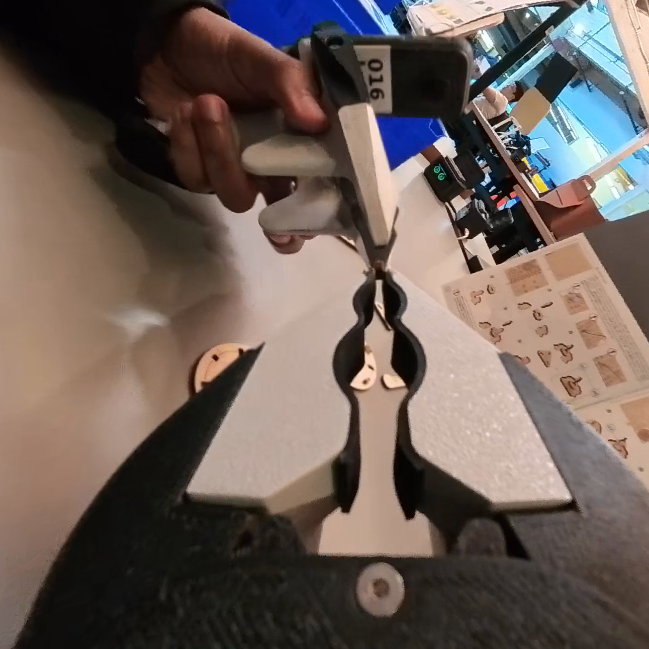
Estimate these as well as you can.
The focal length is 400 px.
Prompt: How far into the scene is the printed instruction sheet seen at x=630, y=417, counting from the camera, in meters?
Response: 0.334 meters

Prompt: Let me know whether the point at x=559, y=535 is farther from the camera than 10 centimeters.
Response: nope

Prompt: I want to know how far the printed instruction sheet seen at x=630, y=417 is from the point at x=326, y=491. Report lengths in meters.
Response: 0.388 meters

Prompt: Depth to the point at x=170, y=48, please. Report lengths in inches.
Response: 8.7 inches

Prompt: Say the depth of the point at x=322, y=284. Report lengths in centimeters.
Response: 32.3 centimeters

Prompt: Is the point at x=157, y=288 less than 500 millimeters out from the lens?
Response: yep

